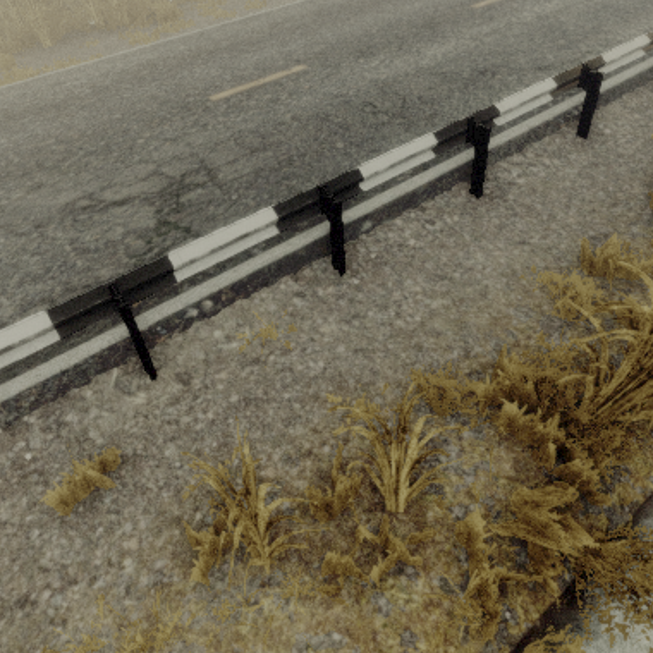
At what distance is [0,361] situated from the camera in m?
4.13

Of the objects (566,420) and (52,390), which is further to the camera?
(52,390)

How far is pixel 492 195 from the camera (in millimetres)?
6264

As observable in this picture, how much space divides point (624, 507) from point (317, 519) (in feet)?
6.88

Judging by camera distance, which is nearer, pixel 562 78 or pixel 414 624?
pixel 414 624

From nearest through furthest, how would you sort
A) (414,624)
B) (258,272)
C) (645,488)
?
(414,624) < (645,488) < (258,272)

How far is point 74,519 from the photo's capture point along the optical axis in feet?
13.2

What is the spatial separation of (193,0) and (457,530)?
1363cm

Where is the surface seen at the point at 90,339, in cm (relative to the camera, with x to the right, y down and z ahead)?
(-211, 8, 493)

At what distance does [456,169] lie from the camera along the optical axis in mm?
6456

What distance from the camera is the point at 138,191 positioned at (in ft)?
20.9

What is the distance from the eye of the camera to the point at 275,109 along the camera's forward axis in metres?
7.59

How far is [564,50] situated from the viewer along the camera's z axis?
8.46m

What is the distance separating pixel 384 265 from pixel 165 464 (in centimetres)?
276

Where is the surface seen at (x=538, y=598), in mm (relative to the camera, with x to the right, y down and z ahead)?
(1297, 1628, 3697)

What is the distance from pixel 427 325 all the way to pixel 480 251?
1192 millimetres

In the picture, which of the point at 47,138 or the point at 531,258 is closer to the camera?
the point at 531,258

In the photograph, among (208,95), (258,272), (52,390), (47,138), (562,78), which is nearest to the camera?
(52,390)

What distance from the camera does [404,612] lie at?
140 inches

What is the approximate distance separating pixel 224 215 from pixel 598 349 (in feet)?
12.8

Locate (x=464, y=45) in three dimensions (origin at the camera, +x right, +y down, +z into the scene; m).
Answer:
(2.35, -4.79, 8.78)

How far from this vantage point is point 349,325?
16.6 ft

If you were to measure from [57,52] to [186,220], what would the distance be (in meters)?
7.86
